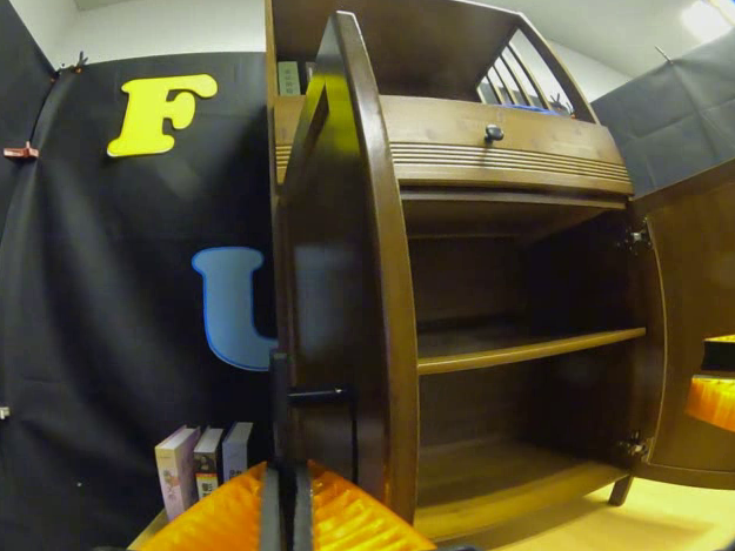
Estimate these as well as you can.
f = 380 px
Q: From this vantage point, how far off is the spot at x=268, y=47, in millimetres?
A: 478 mm
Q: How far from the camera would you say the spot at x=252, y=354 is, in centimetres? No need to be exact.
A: 80 cm
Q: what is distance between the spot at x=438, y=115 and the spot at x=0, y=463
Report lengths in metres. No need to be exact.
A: 1.17 m
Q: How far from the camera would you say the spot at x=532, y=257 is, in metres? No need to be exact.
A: 0.84 m
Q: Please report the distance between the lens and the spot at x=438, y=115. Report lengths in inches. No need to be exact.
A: 18 in
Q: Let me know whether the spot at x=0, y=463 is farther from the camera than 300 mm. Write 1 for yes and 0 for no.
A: 1
